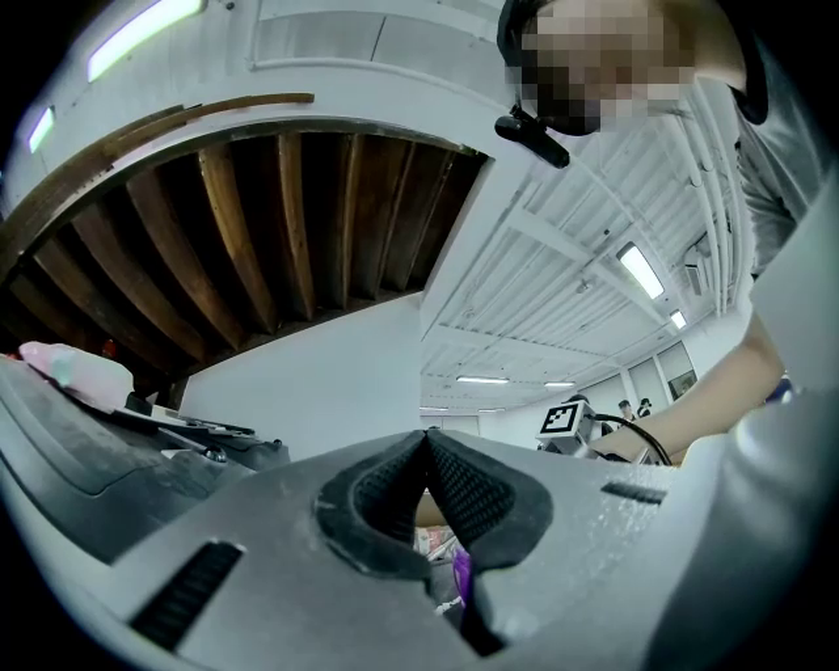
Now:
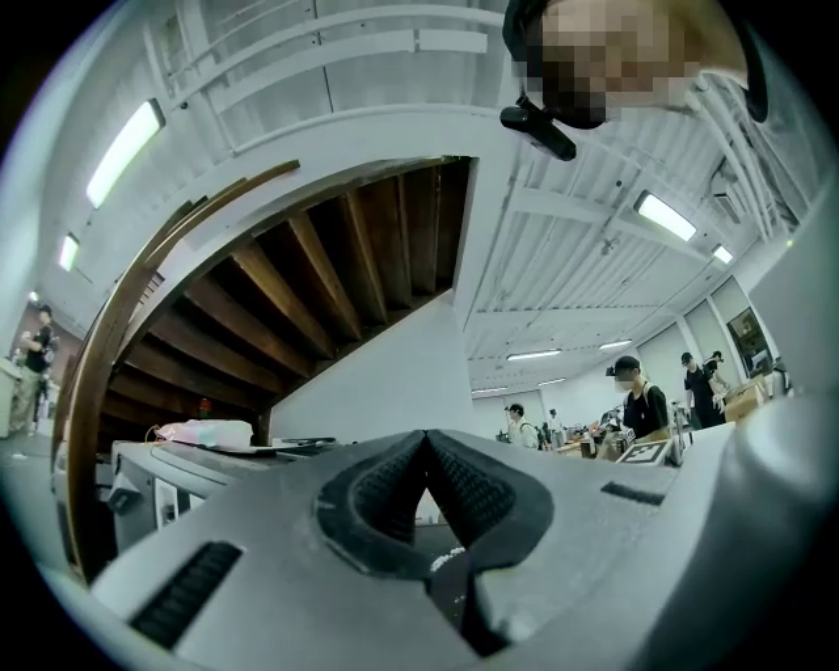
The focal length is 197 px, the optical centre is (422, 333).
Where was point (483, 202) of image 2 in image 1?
[483, 206]
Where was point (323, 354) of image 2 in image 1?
[262, 325]
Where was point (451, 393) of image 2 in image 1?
[400, 402]
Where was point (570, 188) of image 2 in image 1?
[563, 223]
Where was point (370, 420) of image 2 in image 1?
[301, 416]
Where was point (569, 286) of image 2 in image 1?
[533, 319]
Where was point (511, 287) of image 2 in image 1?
[480, 306]
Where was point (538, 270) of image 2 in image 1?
[509, 296]
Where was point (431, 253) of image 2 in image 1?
[414, 245]
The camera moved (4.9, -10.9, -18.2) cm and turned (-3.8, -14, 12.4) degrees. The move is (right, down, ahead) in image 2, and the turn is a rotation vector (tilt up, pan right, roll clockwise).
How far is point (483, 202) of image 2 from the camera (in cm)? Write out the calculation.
Match in image 1: (483, 206)
Lens distortion: too large to triangulate
Estimated depth ~ 108.6 cm
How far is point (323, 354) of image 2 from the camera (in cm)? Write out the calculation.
Match in image 1: (262, 325)
Lens distortion: too large to triangulate
Estimated depth ~ 152.8 cm
